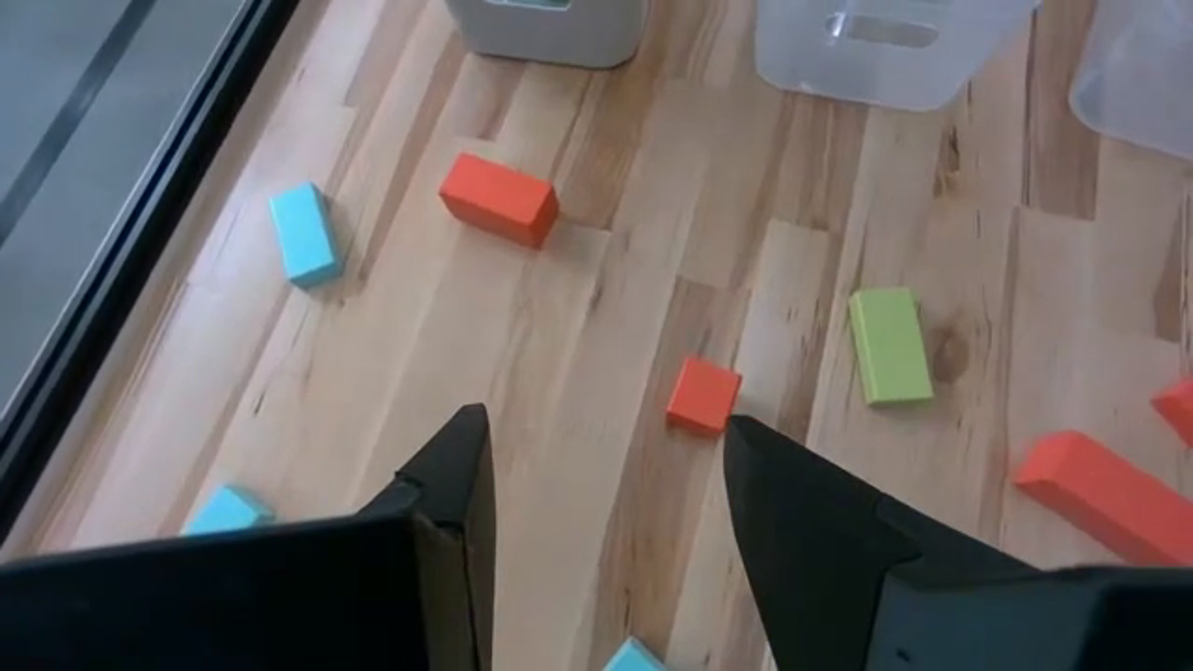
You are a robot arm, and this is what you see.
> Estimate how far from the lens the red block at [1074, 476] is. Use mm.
272
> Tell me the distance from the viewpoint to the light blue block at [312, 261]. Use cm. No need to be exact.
35
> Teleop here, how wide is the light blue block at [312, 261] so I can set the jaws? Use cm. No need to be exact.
3
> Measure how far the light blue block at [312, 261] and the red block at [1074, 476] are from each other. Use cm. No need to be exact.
41
